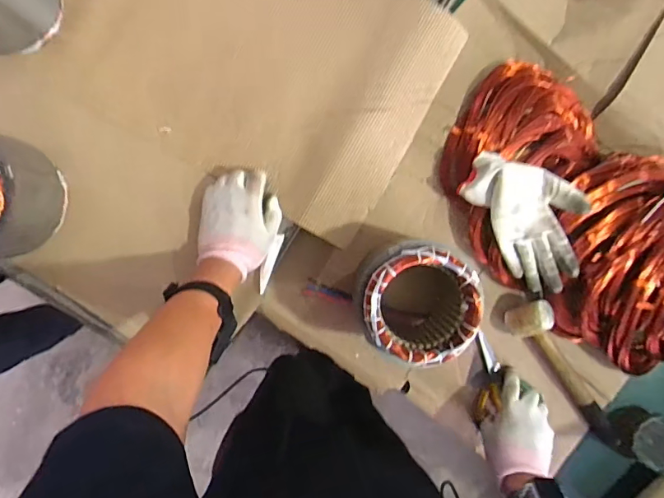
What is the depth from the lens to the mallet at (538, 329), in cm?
67.6
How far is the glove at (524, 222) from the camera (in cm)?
62.7
